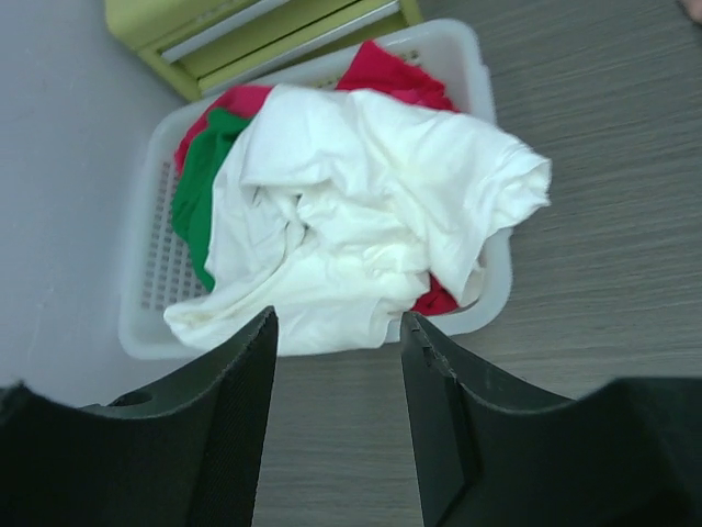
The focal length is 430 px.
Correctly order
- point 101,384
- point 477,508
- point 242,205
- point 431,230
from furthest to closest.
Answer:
point 101,384
point 242,205
point 431,230
point 477,508

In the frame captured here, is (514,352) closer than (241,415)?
No

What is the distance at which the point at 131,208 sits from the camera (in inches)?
17.14

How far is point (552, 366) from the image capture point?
34.1 centimetres

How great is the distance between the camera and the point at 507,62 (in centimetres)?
44.2

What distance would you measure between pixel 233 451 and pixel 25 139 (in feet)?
1.247

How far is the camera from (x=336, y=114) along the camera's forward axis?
0.302 meters

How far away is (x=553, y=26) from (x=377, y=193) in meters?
0.307

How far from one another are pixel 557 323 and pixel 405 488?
185mm

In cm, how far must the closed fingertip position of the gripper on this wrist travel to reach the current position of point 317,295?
18.7

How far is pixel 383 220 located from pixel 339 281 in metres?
0.061

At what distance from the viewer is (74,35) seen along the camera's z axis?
1.308 feet

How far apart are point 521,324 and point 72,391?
37.8 centimetres

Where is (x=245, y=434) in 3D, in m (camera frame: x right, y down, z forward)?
(-0.025, 0.039, 0.098)

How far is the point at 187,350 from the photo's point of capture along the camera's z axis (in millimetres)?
353

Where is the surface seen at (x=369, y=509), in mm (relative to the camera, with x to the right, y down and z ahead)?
(14, 206, 361)

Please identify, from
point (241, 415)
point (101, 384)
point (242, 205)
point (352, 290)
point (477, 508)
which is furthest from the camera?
point (101, 384)

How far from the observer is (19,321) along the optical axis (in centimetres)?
32.3

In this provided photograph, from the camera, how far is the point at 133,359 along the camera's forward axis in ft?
1.349

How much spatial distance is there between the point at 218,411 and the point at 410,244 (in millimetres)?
252

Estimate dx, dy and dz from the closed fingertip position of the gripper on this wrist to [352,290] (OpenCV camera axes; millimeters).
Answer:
(4, 0, 178)

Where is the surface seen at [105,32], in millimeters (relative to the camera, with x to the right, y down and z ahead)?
(-250, -237, 432)

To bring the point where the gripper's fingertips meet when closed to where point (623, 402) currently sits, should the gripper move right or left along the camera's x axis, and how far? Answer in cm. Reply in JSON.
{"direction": "right", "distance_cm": 2.7}

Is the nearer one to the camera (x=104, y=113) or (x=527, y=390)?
(x=527, y=390)

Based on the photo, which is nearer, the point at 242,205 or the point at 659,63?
the point at 242,205

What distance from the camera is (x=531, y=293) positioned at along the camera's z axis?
1.196 ft

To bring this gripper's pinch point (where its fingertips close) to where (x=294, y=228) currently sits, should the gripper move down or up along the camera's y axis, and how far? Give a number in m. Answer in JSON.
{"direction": "up", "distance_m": 0.048}
